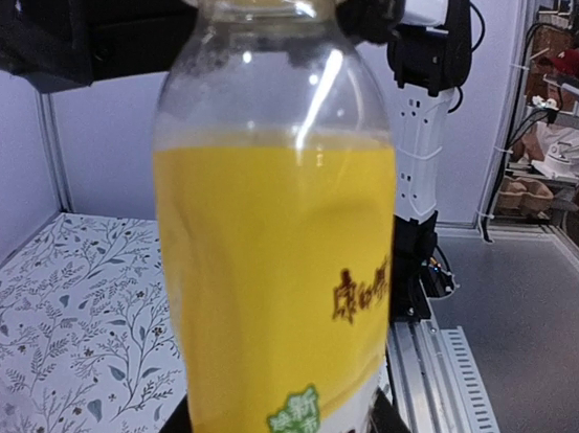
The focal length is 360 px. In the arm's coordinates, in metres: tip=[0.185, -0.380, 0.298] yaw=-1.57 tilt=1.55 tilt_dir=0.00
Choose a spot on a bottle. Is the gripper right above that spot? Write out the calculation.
Bottle: at (276, 169)
Where the gripper would land: (284, 385)
Error right in the picture: about -0.004 m
Error up in the picture: about -0.019 m (measured in the arm's xy plane; from this camera angle, the point appears above the landing spot)
Picture right, in the arm's axes = (cos(yaw), sin(yaw)) = (cos(-1.57), sin(-1.57)) = (0.001, -1.000)
Picture up, in the arm's axes = (-sin(yaw), cos(yaw)) = (1.000, 0.001)
Move = error right * picture right + error up * picture up = -0.004 * (0.001, -1.000) + (-0.019) * (1.000, 0.001) = (-0.019, 0.004) m
Target = tip + move = (0.185, -0.380) + (-0.019, 0.004) = (0.166, -0.376) m
Distance to move = sqrt((-0.019)^2 + 0.004^2) = 0.019 m
Lined up (within 0.02 m)? 0.019 < 0.02, so yes
